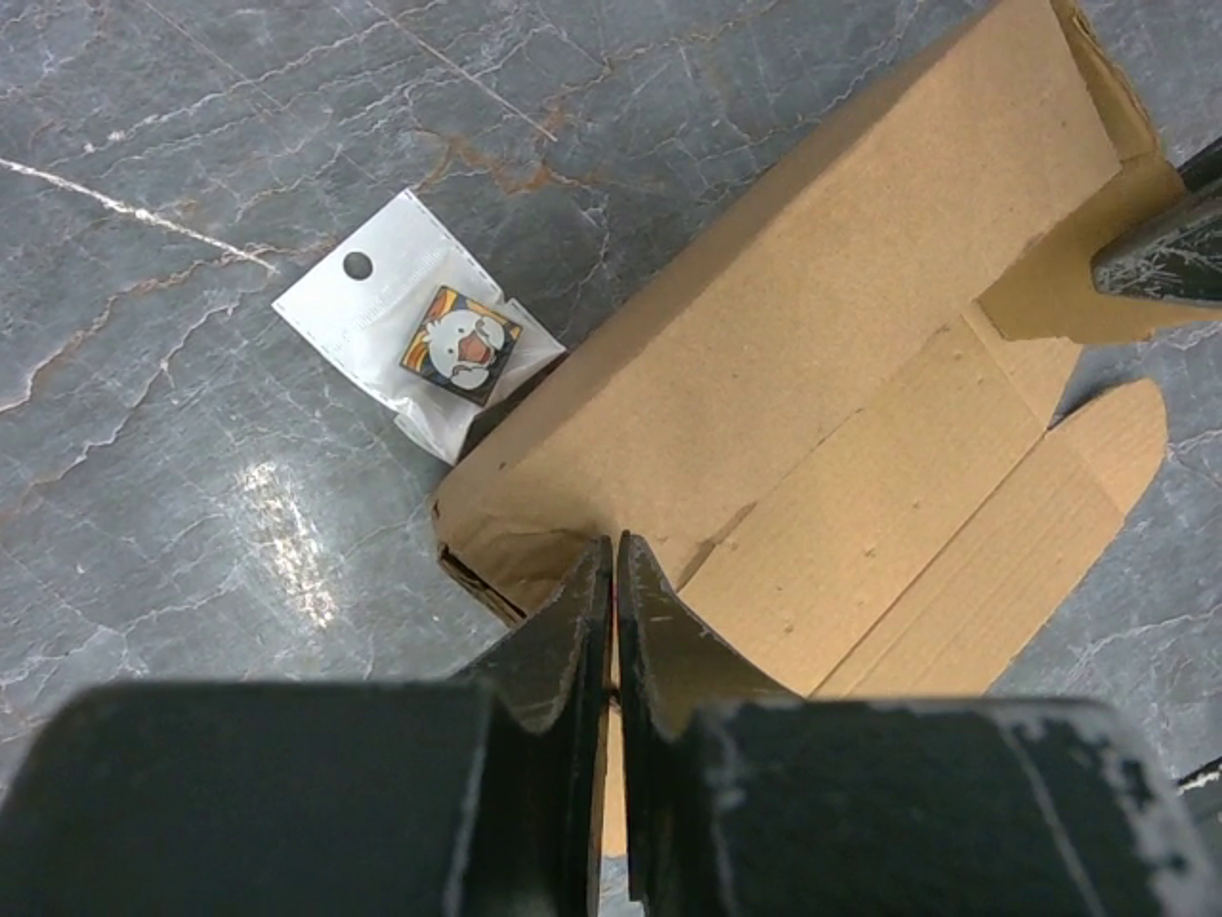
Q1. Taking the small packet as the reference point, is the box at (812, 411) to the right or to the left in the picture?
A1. right

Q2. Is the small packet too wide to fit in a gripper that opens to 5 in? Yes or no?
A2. no

